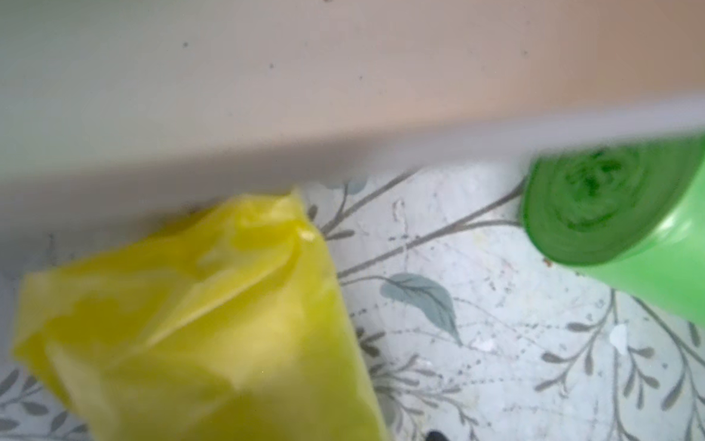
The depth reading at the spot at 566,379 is 12 centimeters.
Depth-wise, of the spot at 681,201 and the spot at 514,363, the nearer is the spot at 681,201.
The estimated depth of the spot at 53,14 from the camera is 8 centimeters.
